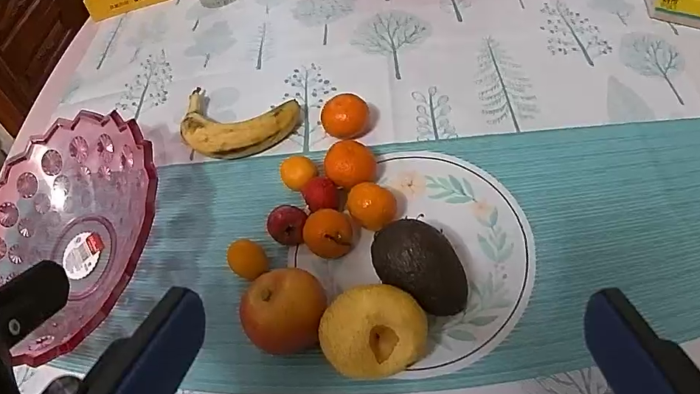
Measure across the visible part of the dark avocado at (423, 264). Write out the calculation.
True size ≈ 8.1 cm
Edge pixels: (377, 232), (467, 295)
Size in the image = √((467 − 377)² + (295 − 232)²) = 110 px
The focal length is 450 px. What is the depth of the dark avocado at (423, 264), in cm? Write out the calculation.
Depth = focal length × true size / size in the image = 450 × 8.1 / 110 = 33.1 cm
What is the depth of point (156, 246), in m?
0.386
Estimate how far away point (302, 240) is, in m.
0.372
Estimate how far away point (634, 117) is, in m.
0.433
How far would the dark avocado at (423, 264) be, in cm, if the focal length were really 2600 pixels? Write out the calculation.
Depth = focal length × true size / size in the image = 2600 × 8.1 / 110 = 191.5 cm
